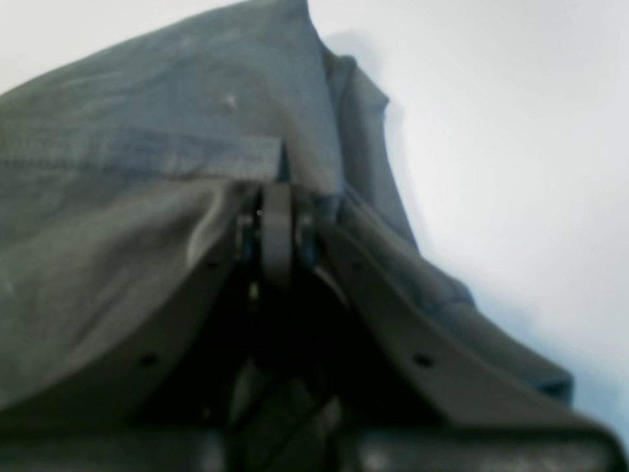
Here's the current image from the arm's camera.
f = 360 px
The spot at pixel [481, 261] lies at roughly 0.174 meters from the camera.
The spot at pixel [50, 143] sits 0.147 meters from the camera.
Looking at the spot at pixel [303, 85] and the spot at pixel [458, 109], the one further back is the spot at pixel [458, 109].
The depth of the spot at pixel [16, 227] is 0.142 meters.
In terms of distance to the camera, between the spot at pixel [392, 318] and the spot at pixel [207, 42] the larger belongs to the spot at pixel [207, 42].
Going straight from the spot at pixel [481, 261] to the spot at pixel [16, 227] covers 0.208 meters.
